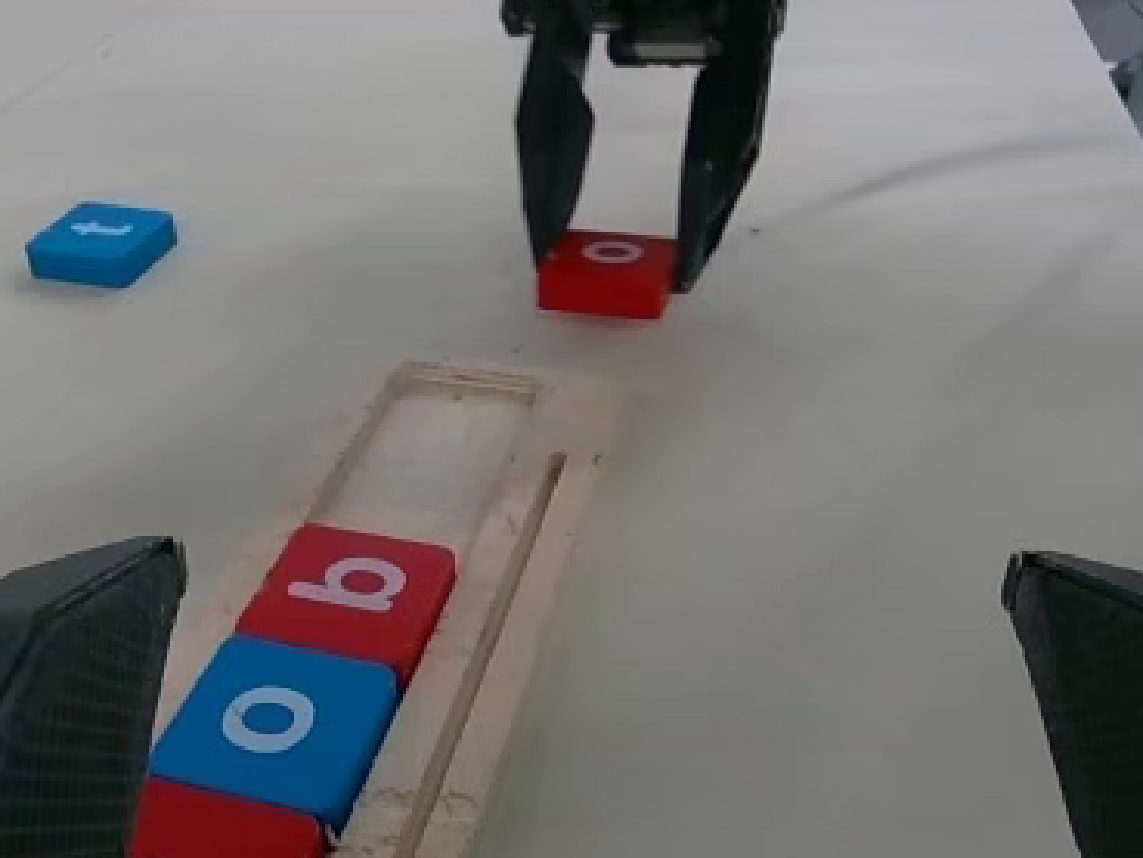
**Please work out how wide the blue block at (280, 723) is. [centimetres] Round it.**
3 centimetres

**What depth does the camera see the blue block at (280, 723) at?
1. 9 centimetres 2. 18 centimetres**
2

